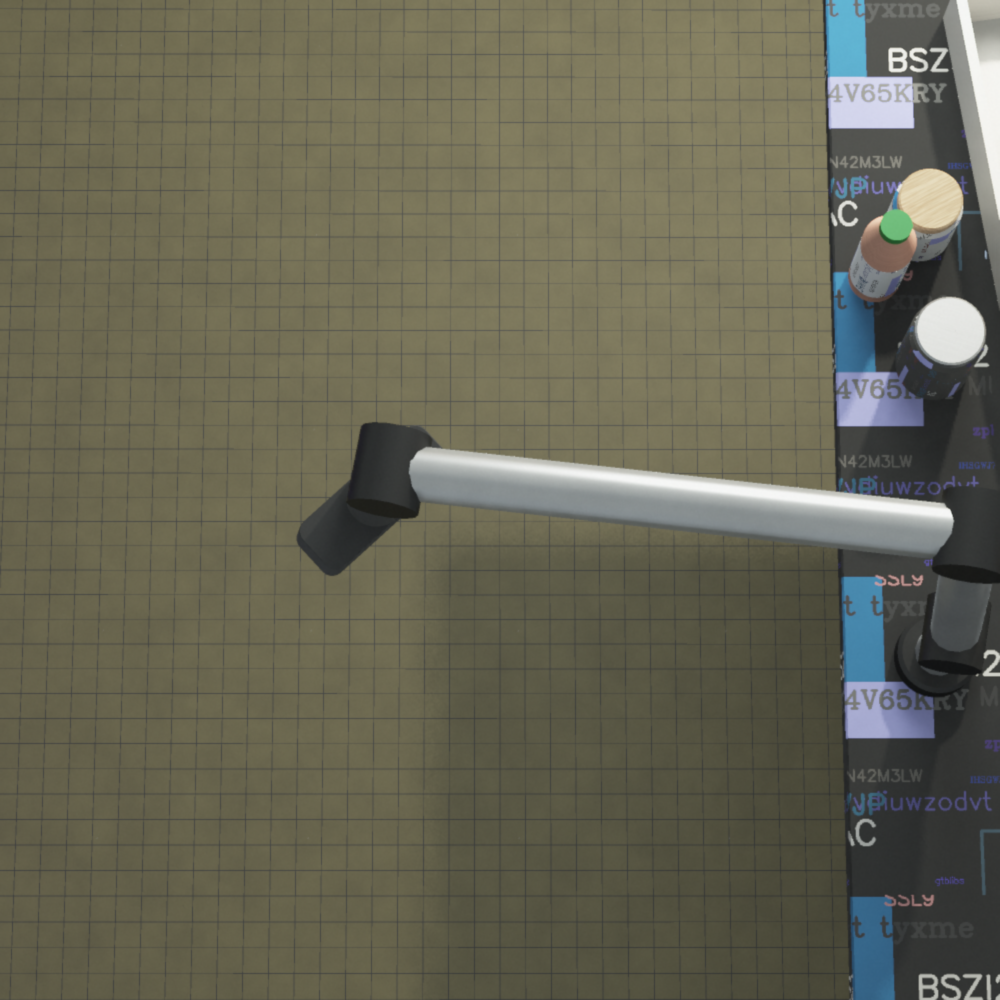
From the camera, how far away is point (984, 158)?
2.87 metres

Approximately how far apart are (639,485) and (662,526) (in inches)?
1.51

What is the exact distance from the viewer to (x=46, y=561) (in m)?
3.72

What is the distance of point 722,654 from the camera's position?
3696 millimetres

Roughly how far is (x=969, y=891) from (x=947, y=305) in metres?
0.55

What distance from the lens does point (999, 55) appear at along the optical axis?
2.95 meters

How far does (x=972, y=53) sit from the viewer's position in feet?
9.44

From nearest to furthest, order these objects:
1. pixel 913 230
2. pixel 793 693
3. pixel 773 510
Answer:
pixel 773 510, pixel 913 230, pixel 793 693

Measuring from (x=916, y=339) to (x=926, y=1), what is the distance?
1.343ft

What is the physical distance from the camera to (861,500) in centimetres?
231.2

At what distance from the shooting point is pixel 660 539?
3729mm

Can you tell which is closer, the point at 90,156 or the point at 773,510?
the point at 773,510

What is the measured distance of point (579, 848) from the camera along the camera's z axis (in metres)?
3.64

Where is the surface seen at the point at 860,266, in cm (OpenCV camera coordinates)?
(34.6, -22.4, 282.9)

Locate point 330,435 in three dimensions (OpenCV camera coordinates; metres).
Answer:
(-0.216, -0.082, 3.757)

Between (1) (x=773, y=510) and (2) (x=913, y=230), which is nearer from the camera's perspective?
(1) (x=773, y=510)

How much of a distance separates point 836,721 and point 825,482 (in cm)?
30.7

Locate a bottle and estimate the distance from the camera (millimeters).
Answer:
[882,256], 2776 millimeters
